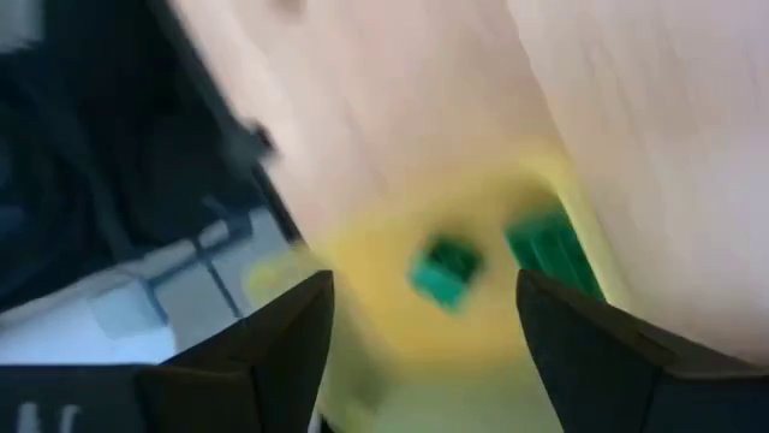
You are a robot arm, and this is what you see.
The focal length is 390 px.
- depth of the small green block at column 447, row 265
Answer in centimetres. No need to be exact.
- 22 cm.
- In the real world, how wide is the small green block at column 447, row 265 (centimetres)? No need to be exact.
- 3 cm.
